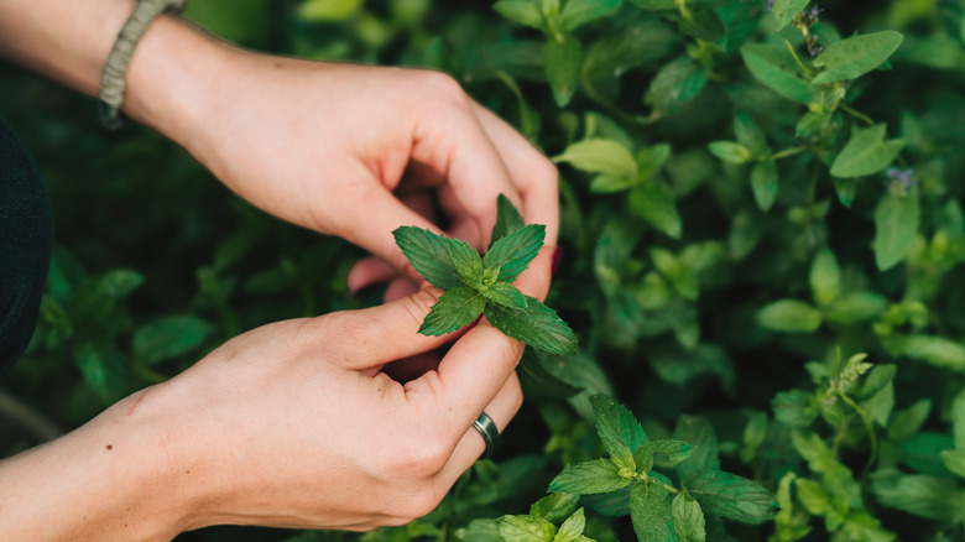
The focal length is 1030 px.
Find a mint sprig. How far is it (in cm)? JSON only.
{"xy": [486, 281], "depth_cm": 40.7}
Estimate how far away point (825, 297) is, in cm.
50.3
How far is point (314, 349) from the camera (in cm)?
40.3
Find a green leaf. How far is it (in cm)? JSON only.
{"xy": [855, 56], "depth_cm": 41.4}
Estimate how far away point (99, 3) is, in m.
0.491
